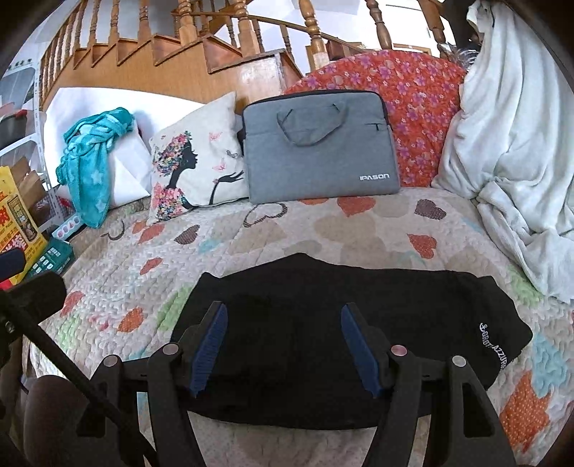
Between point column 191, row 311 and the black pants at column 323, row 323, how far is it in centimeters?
About 15.4 cm, straight-line.
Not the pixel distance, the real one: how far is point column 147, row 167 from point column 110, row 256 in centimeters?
It's about 39.6 cm.
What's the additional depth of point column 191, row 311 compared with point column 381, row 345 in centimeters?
Roughly 16.4 cm.
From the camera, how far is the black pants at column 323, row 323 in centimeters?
Approximately 20.8 cm.
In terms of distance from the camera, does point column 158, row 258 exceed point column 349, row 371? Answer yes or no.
yes
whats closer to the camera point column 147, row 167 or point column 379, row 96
Point column 379, row 96 is nearer.
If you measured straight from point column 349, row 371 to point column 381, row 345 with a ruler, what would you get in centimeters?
Around 10.9 cm.
